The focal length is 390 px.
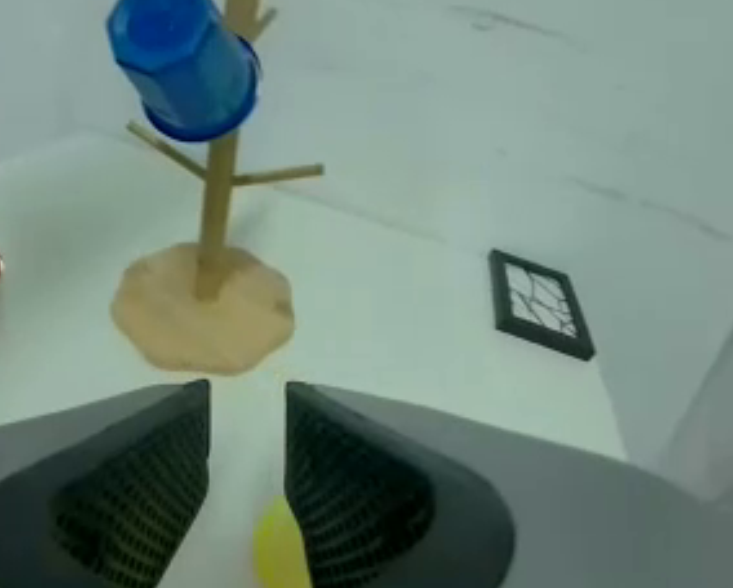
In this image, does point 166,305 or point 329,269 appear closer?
point 166,305

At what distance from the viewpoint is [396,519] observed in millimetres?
80

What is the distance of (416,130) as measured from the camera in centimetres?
46.9

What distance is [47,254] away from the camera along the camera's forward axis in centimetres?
29.6

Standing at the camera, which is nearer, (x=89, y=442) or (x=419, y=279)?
(x=89, y=442)

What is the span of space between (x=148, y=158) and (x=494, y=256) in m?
0.52

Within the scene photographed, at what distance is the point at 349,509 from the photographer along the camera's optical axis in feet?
0.31

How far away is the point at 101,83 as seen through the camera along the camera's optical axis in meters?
0.48

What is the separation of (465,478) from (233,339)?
0.25 metres

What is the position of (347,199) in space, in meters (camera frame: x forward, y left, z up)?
(0.536, 0.024, 0.130)

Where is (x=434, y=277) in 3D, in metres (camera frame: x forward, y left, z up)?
(0.476, -0.081, 0.019)

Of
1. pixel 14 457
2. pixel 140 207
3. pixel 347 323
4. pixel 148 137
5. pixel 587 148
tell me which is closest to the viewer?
pixel 14 457

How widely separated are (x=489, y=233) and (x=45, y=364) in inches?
20.29

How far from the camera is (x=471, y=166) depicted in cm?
48.5

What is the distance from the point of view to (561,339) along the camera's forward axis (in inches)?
16.84

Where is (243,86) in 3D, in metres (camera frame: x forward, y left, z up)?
(0.179, 0.062, 0.110)

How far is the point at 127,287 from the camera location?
29.7 centimetres

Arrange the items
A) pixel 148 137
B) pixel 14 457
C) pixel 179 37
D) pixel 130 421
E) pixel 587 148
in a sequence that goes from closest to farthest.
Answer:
pixel 14 457 < pixel 130 421 < pixel 179 37 < pixel 148 137 < pixel 587 148

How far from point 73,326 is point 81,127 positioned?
1.670 ft

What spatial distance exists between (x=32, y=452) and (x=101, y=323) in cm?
25.6

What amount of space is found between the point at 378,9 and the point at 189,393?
1.535 feet

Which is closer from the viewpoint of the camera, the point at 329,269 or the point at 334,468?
the point at 334,468

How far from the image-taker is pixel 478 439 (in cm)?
9.3
